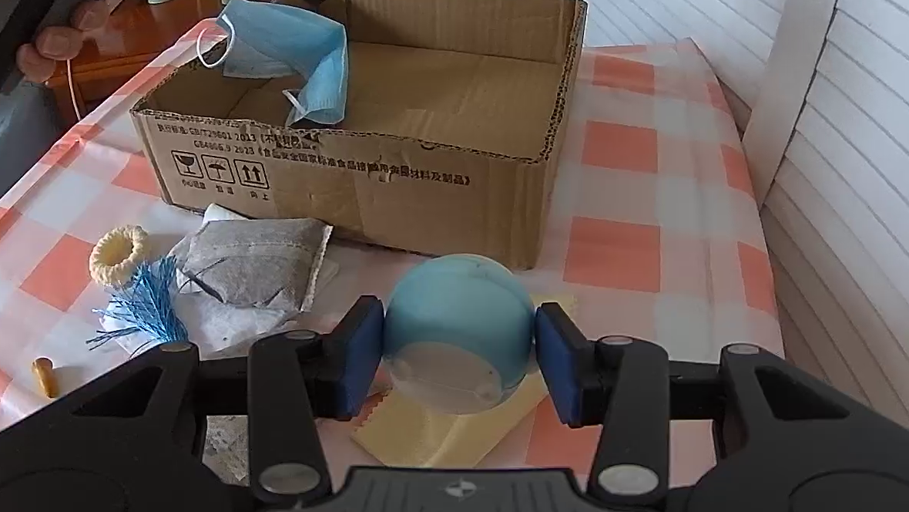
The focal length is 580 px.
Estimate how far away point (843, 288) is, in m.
0.340
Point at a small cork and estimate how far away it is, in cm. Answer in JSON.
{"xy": [41, 365], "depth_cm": 24.1}
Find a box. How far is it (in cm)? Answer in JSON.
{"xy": [443, 153], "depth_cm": 27.9}
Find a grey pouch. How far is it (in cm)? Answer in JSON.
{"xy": [250, 264], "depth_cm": 29.6}
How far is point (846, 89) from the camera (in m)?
0.325
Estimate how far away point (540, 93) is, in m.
0.454
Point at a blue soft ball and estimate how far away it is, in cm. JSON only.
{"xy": [461, 313], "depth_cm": 11.8}
